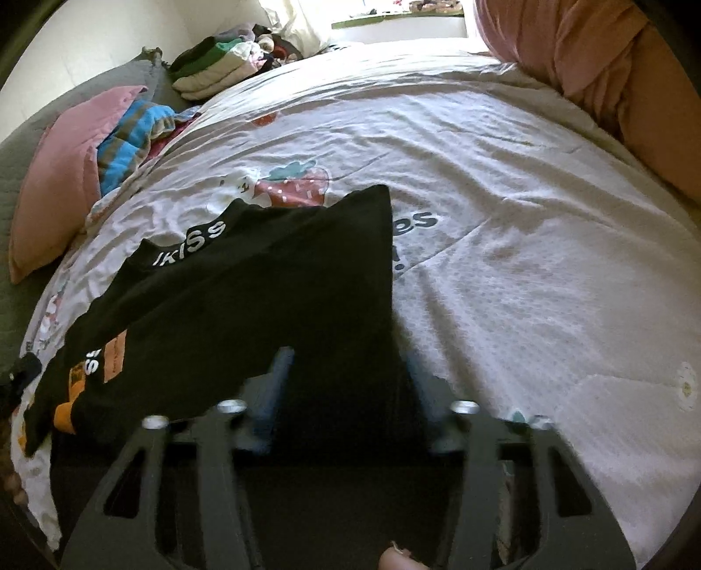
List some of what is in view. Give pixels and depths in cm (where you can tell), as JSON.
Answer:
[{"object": "blue striped cloth", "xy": [132, 140]}, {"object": "bed sheet", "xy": [503, 263], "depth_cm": 14.6}, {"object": "pink pillow", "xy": [57, 176]}]

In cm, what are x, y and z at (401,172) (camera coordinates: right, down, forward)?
(4.6, -10.1, 21.7)

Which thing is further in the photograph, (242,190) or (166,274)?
(242,190)

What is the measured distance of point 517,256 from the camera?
0.146m

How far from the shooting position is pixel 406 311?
0.467ft

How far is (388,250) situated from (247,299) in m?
0.093

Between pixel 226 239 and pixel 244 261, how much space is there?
0.151 ft

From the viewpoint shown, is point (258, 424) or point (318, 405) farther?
point (318, 405)

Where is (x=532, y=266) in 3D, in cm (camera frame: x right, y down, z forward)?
(11.4, -1.4, 13.9)

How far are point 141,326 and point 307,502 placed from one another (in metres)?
0.196

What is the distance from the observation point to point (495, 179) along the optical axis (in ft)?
0.601

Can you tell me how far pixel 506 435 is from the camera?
0.203 ft

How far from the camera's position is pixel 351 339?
13.0cm

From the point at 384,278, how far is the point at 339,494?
10.9 cm

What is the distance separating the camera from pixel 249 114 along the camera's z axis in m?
0.455

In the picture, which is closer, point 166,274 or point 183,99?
point 166,274

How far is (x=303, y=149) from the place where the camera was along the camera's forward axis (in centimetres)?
28.8

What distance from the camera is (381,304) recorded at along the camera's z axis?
13.5 centimetres
